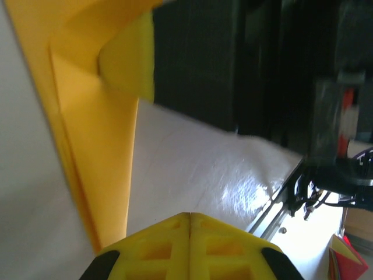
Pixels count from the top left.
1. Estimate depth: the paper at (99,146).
11.7 cm
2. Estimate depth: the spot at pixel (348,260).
60.9 cm
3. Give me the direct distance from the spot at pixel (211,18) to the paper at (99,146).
7.9 cm
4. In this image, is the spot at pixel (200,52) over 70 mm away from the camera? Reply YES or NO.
YES
